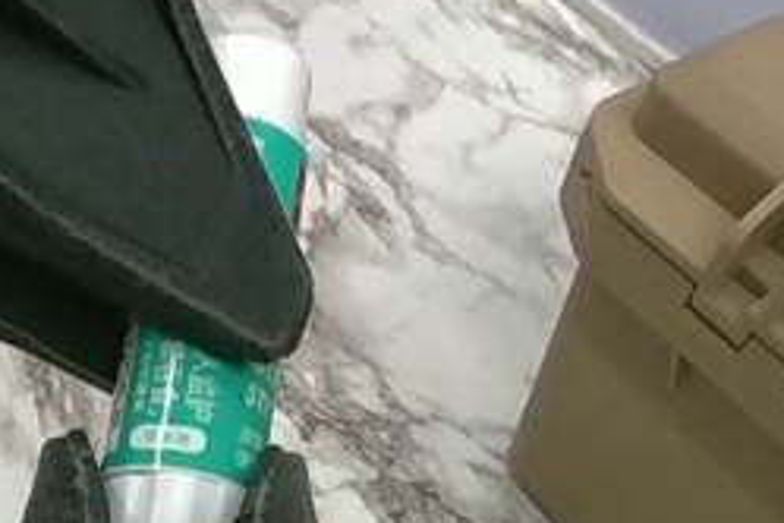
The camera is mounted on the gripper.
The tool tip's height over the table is 29.8 cm.
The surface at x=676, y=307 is 16.8 cm above the table.
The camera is 42.4 cm above the table.
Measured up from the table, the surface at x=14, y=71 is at 33.0 cm.
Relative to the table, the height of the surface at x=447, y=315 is 0.0 cm.
